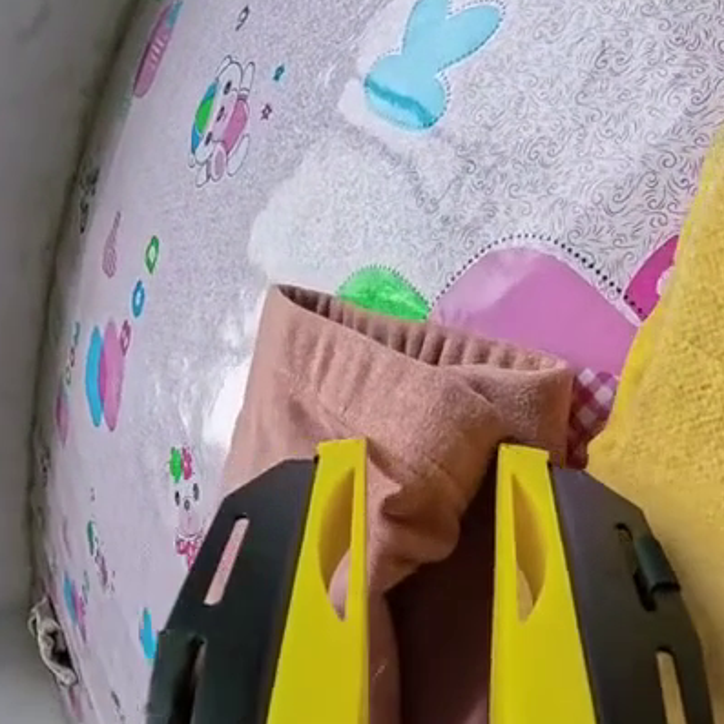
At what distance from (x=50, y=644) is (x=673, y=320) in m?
1.571

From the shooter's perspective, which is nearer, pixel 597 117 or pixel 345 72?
pixel 597 117

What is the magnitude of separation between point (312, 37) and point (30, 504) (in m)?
1.580

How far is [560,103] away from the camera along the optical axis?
182mm

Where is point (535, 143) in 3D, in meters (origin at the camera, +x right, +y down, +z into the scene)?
(0.067, -0.090, 0.190)

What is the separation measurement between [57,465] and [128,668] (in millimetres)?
487

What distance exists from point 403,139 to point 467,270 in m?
0.084

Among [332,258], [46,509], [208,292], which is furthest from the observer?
[46,509]

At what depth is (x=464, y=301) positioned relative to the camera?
212 mm

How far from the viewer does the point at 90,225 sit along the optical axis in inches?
29.61

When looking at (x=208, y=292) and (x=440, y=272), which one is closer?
(x=440, y=272)

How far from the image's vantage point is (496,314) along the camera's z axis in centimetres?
20.0

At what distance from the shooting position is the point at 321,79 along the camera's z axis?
0.994ft

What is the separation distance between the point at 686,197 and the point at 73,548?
1.050 m

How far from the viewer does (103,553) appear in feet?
2.221

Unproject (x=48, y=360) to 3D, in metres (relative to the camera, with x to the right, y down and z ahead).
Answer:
(-0.692, -0.025, 1.029)

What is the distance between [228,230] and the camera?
1.237ft

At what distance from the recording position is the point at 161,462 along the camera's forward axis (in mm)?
469

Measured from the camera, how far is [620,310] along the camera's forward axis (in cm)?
16.1

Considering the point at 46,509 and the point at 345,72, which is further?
the point at 46,509

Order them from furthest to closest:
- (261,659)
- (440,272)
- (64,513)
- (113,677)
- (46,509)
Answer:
(46,509)
(64,513)
(113,677)
(440,272)
(261,659)

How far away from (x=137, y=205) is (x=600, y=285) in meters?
0.542

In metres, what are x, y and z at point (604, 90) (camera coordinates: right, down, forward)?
(0.088, -0.107, 0.169)
